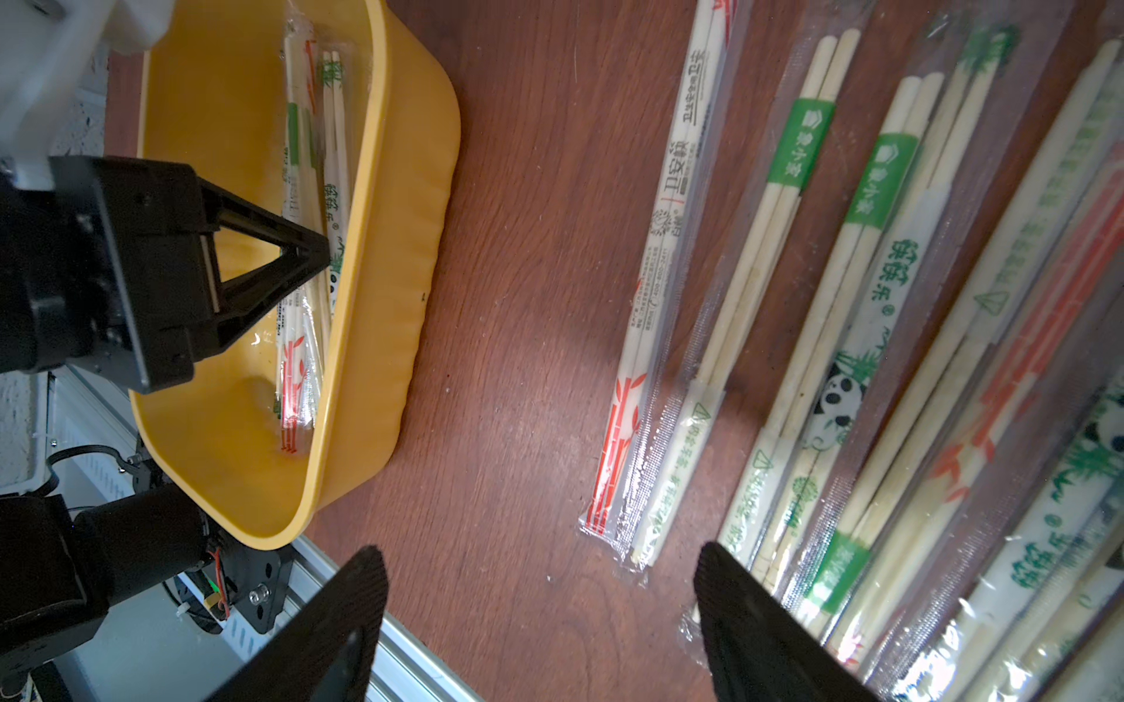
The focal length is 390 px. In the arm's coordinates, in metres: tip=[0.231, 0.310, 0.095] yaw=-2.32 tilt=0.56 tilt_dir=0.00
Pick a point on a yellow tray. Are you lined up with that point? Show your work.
Yellow tray: pixel (212, 100)
Where the gripper would land: (623, 463)
Offset right in the picture ≈ -0.241 m
Offset up in the picture ≈ 0.175 m
Picture right, in the arm's axes = (cos(yaw), sin(yaw)) = (cos(-2.32), sin(-2.32)) = (-0.681, -0.732)
Picture up, in the arm's axes = (-sin(yaw), cos(yaw)) = (0.732, -0.681)
Move = offset right × picture right + offset up × picture up = -0.241 × (-0.681, -0.732) + 0.175 × (0.732, -0.681) = (0.292, 0.057) m
Goal = tip + move = (0.231, 0.310) + (0.292, 0.057) = (0.523, 0.367) m
Distance to move = √(0.292² + 0.057²) = 0.298 m
Lined up (within 0.02 m)? 0.298 ≥ 0.02, so no
